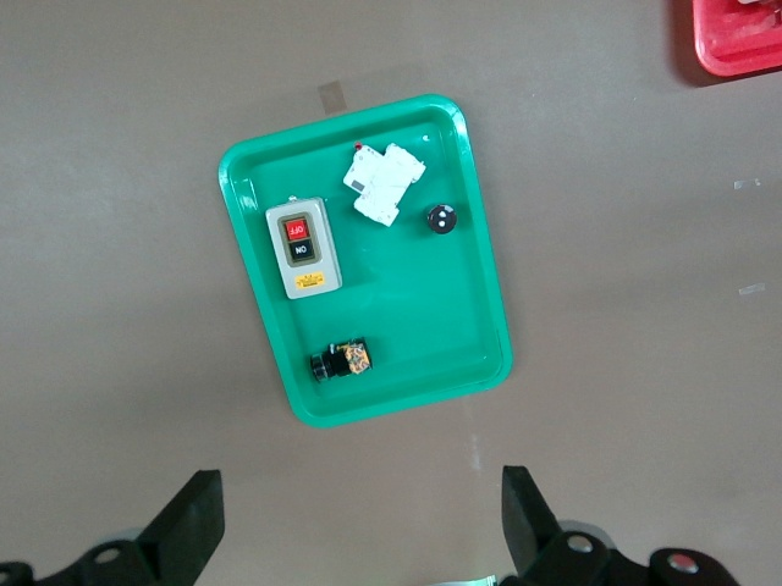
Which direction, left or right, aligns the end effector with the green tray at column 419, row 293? Right, no doubt.
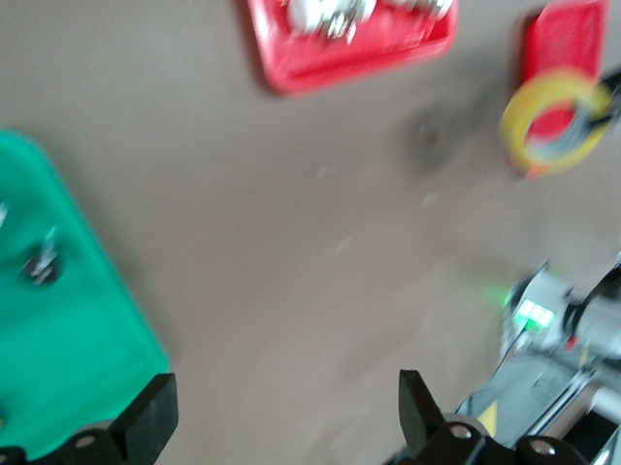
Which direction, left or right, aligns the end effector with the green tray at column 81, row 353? Left, no doubt.
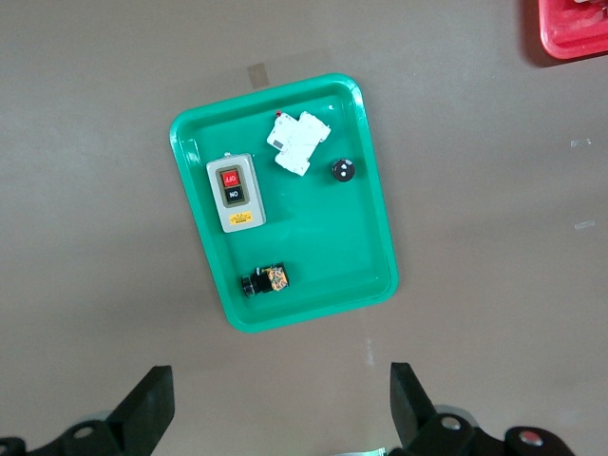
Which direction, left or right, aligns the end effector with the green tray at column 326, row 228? Right, no doubt.
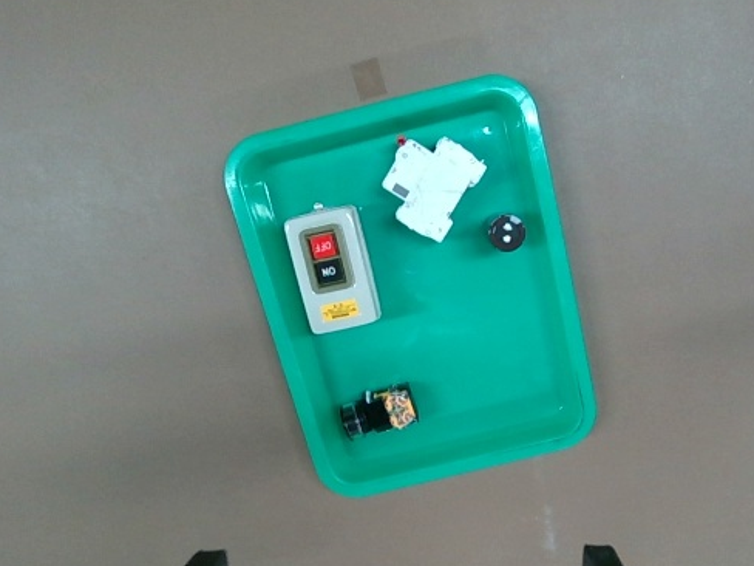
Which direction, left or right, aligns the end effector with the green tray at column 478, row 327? Right, no doubt.
